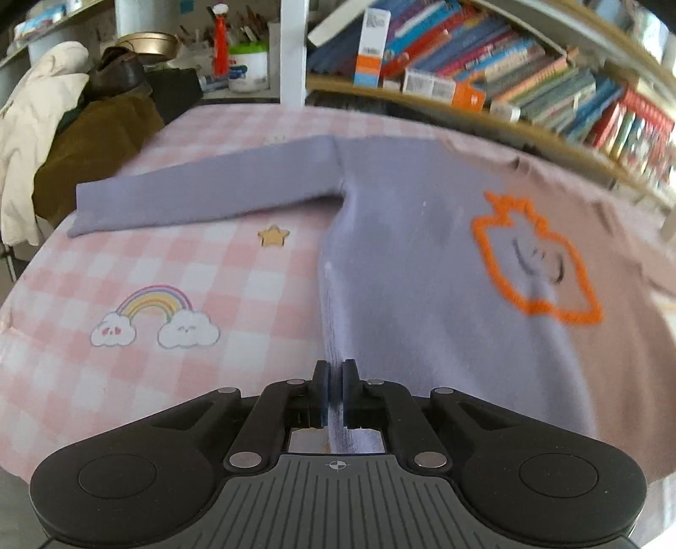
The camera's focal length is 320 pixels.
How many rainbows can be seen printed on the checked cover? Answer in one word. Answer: One
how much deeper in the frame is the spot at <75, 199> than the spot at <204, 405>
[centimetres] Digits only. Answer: 17.6
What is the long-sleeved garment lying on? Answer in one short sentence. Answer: It is lying on a pink and white checked cover.
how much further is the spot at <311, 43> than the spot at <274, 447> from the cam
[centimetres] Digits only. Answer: 32.4
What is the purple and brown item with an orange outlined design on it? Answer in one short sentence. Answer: It is a long-sleeved top.
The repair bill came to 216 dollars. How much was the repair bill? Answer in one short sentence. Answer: The repair bill was 216 dollars.
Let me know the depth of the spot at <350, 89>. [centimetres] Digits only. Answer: 45.4
